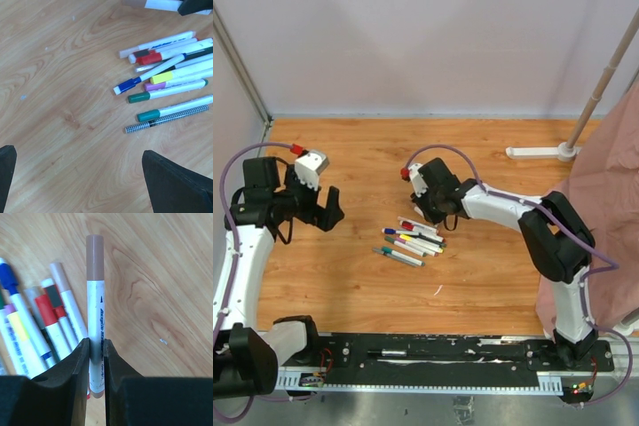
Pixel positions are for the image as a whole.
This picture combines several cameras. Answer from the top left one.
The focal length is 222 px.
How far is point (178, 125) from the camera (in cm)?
33.2
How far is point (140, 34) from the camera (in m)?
0.343
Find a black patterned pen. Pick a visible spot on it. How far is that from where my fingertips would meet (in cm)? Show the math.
Where the fingertips would meet: pixel (77, 152), depth ≈ 14.9 cm
Black patterned pen: pixel (168, 119), depth ≈ 32.3 cm
Ahead = object depth - fingertip depth = 32.3 - 14.9 = 17.4 cm
Right of the fingertips ≈ 13.2 cm
Down from the fingertips ≈ -2.7 cm
Total distance = sqrt(ahead^2 + right^2 + down^2) = sqrt(17.4^2 + 13.2^2 + (-2.7)^2) = 22.0 cm
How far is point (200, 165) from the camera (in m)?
0.328
